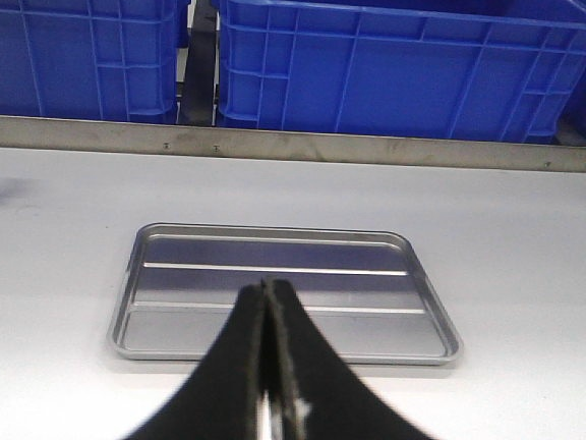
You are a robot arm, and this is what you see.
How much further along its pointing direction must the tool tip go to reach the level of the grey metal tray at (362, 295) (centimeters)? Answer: Something like 23.8 centimeters.
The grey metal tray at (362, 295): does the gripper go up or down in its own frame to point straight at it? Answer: It's down.
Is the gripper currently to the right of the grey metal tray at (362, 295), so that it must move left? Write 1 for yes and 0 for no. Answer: 0
